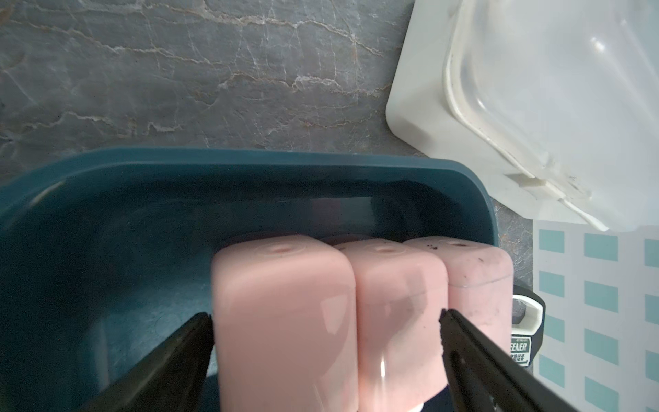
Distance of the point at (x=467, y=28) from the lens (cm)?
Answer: 13.5
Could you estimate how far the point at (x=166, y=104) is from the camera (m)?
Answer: 0.133
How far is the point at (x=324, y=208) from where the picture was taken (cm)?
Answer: 17.0
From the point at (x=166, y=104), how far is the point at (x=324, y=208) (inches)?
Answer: 4.5
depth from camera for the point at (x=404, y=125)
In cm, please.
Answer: 18.3
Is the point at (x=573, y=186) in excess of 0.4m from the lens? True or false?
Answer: false
